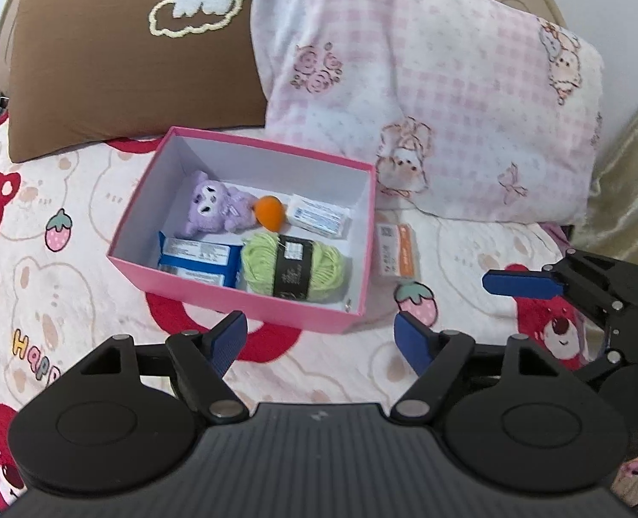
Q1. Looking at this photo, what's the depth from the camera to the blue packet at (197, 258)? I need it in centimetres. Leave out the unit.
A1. 39.5

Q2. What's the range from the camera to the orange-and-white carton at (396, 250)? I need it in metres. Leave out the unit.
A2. 0.438

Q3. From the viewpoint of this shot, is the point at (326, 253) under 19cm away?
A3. no

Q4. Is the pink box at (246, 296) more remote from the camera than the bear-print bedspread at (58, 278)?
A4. no

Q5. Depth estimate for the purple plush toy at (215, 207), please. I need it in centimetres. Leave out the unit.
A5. 41.3

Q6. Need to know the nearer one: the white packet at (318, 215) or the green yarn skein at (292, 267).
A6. green yarn skein

